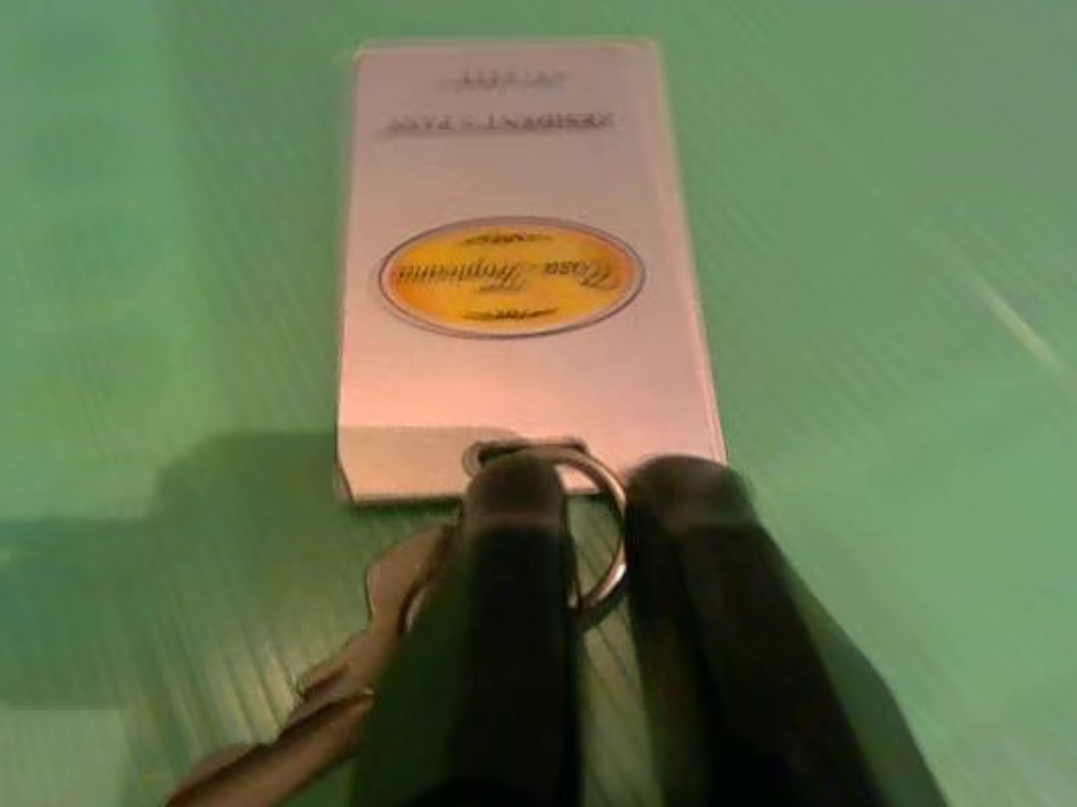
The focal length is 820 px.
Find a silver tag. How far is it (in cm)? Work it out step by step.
Location: (511, 261)
Opposite edges: (343, 277), (689, 252)
Size in pixels = √((689 − 343)² + (277 − 252)²) = 347 px
Actual size ≈ 4.9 cm
Distance = focal length × actual size ÷ size in pixels = 820 × 4.9 ÷ 347 = 11.6 cm
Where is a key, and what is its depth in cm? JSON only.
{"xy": [267, 793], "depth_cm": 8.7}
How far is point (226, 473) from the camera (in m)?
0.106
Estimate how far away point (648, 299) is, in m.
0.113
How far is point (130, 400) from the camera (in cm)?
11.1
